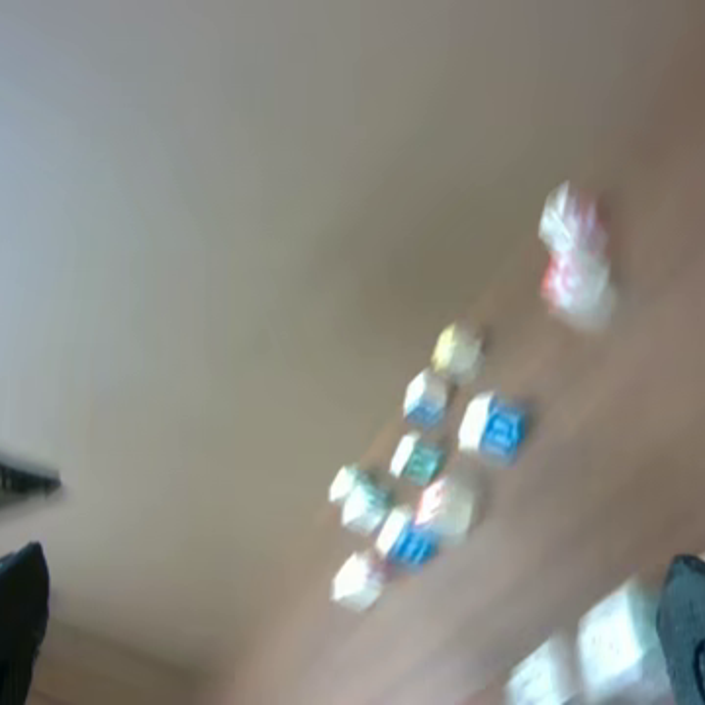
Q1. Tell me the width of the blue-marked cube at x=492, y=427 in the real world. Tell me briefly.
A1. Width-wise, the blue-marked cube at x=492, y=427 comes in at 4 centimetres.

